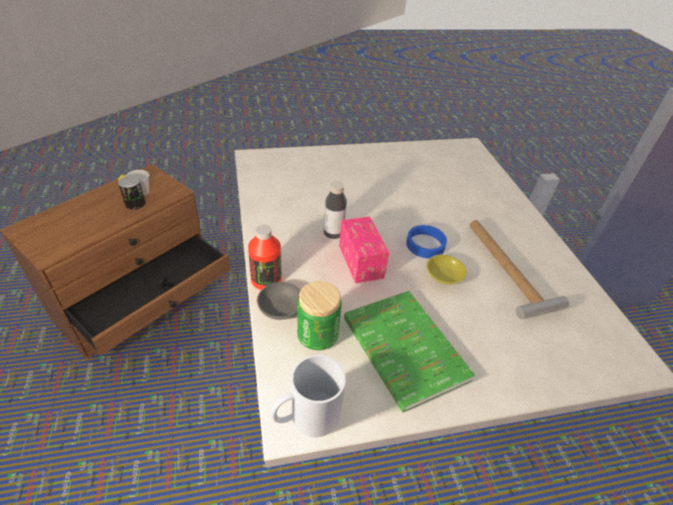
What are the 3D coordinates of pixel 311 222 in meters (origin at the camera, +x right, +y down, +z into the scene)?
(-0.060, -0.072, 1.123)

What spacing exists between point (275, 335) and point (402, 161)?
0.710 meters

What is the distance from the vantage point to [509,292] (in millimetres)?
996

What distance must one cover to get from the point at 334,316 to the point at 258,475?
3.339 feet

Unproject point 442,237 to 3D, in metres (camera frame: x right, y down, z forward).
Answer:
(0.248, -0.034, 1.081)

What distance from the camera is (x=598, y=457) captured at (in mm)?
1673

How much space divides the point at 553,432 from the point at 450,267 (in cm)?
109.9

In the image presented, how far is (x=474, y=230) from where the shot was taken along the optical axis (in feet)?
3.681

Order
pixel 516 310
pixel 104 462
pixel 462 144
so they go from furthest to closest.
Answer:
pixel 104 462
pixel 462 144
pixel 516 310

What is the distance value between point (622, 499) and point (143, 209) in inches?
77.70

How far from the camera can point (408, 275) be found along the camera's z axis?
101.3 cm

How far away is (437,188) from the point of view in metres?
1.265

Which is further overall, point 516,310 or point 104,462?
point 104,462

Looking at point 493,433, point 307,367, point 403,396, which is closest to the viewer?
point 307,367

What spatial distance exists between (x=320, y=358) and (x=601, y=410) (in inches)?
62.49

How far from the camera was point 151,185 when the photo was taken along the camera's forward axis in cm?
185.1

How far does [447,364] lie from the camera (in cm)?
83.2

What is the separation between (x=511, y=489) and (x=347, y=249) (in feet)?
3.741

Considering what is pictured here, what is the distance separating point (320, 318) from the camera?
0.789 m

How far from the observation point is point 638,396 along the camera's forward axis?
0.844m

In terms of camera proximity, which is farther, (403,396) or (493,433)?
(493,433)

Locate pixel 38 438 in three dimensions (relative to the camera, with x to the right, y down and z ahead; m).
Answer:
(-1.024, 0.637, 1.594)

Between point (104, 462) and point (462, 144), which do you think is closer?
point (462, 144)
